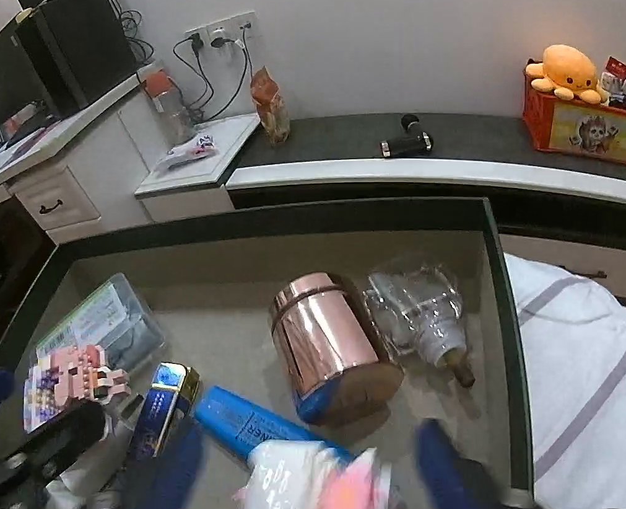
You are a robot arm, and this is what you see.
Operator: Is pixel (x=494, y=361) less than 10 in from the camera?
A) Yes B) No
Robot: A
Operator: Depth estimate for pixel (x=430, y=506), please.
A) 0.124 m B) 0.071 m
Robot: A
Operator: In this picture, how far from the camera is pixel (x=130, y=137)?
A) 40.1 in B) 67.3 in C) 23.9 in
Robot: A
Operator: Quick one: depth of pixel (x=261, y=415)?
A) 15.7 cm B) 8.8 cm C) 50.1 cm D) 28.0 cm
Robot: A
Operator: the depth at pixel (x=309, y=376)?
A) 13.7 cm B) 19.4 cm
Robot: A
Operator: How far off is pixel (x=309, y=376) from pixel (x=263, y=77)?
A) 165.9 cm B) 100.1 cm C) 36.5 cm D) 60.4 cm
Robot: B
